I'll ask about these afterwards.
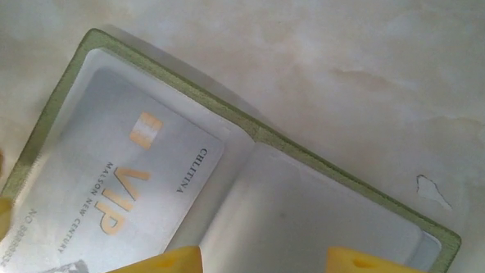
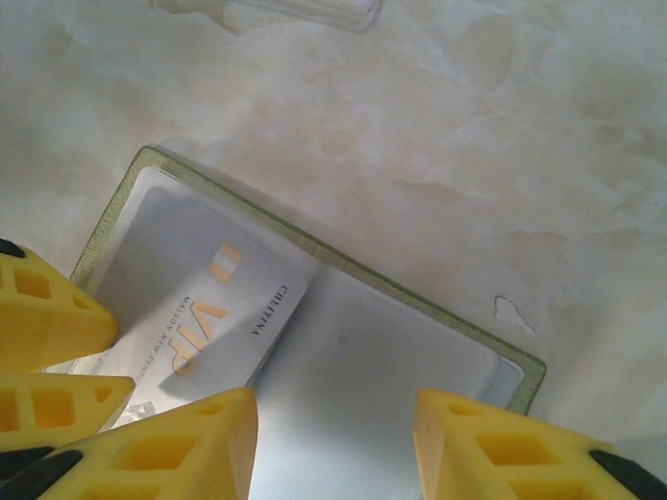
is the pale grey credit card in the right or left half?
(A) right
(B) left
(B) left
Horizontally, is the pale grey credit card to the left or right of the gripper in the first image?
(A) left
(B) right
(A) left
